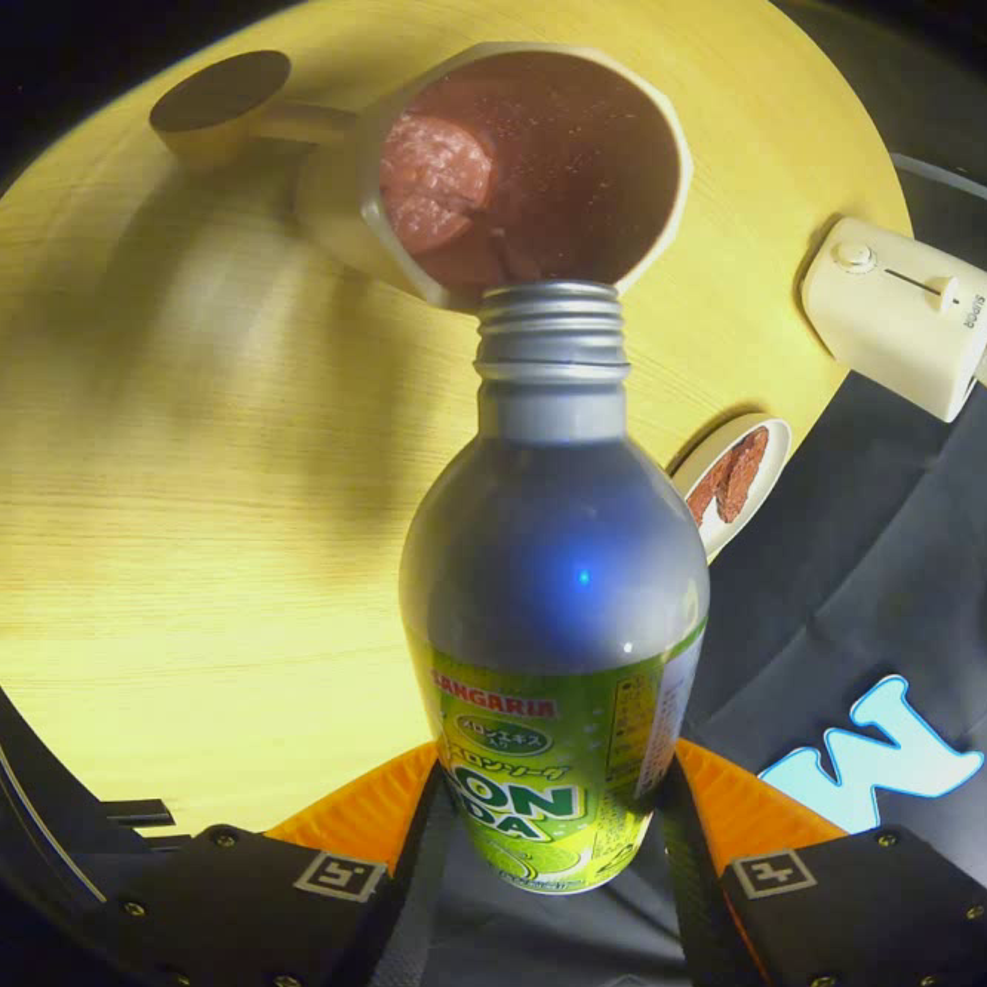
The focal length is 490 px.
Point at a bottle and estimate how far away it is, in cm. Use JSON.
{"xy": [555, 572], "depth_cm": 7.5}
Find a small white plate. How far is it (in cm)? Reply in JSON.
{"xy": [740, 427], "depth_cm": 40.1}
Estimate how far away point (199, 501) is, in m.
0.19
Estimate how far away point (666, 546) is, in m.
0.08
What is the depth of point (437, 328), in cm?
21.2
